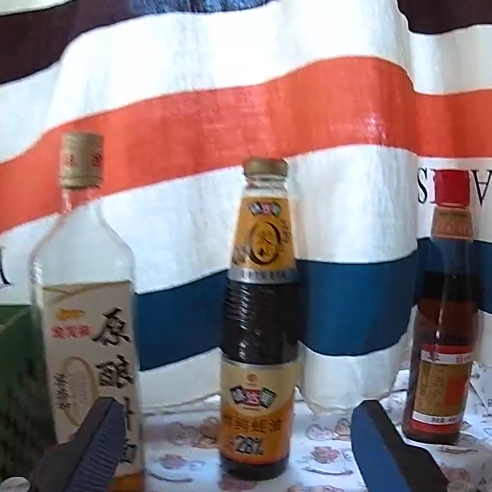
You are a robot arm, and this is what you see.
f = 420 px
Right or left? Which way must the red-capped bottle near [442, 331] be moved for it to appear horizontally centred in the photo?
left

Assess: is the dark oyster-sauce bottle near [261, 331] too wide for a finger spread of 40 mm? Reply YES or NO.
YES

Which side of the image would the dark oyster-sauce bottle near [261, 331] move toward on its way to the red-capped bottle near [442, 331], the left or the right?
right

